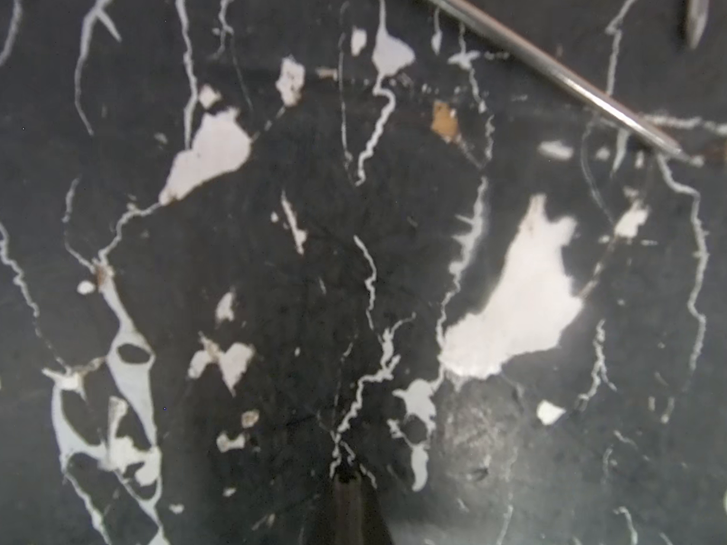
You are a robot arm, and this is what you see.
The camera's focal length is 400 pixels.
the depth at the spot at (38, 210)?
7.8 cm
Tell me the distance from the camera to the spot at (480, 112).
7.9 cm
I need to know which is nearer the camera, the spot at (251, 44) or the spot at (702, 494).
the spot at (251, 44)
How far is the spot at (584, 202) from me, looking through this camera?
8.3 cm
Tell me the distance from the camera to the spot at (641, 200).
8.4 cm
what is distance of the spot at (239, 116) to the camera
7.7 cm
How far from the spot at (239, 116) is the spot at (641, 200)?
8.3 cm
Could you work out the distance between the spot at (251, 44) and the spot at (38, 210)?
5.3 cm
